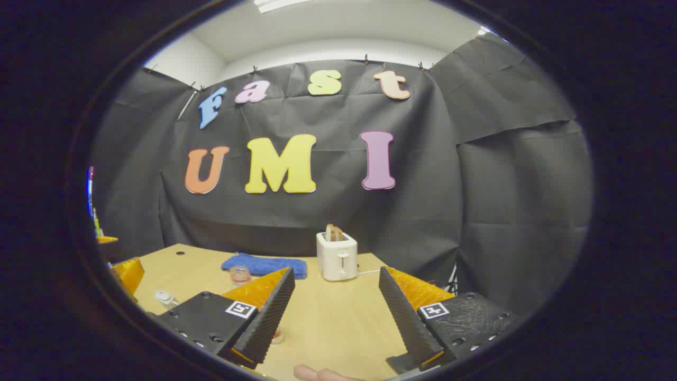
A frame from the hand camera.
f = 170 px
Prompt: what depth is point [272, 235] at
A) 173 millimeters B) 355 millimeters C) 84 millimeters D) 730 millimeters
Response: D)

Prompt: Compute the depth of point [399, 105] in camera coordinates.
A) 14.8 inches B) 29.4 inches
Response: B)

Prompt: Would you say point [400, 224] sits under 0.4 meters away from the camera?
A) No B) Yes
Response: A)

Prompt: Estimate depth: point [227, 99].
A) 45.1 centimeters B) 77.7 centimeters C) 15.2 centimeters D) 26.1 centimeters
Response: B)

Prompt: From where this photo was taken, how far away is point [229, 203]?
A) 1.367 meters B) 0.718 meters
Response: B)

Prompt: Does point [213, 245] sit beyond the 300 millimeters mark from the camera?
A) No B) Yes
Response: B)

